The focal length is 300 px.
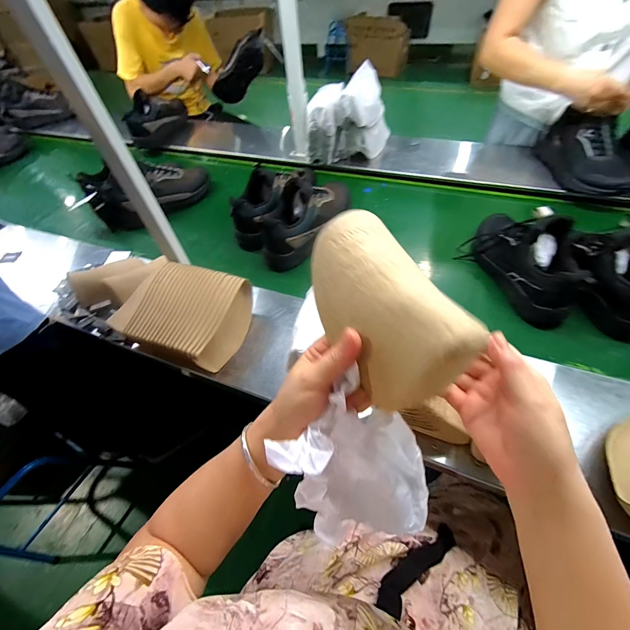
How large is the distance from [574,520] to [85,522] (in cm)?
147.3

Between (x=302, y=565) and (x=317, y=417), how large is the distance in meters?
0.34

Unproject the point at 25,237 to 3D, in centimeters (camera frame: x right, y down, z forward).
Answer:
(-98.6, -26.4, 102.1)

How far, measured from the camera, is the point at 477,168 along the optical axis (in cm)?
105.8

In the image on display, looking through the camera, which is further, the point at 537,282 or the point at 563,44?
the point at 563,44

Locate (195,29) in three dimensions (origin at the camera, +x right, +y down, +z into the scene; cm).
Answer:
(-53.4, -127.8, 134.1)

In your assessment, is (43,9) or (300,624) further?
(43,9)

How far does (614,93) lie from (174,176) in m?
1.12

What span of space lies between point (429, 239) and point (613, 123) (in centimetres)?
51.9

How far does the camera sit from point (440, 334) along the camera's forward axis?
0.19 metres

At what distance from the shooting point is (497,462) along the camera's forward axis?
238mm

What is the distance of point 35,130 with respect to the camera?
4.270 feet

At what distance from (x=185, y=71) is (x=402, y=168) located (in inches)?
41.52

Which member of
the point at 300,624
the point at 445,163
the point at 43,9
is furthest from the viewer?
the point at 445,163

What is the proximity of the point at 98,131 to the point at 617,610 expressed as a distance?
0.71 metres

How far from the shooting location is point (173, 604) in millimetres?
247

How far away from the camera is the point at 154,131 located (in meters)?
1.14

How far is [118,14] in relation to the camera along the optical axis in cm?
116.6

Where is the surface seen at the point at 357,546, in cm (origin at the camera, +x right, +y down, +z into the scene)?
(6.7, 36.3, 47.0)

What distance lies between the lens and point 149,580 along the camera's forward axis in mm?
249

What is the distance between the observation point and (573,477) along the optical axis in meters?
0.20

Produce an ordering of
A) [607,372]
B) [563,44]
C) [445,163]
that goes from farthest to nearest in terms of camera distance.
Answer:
[445,163]
[563,44]
[607,372]

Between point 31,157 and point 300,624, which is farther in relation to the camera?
point 31,157
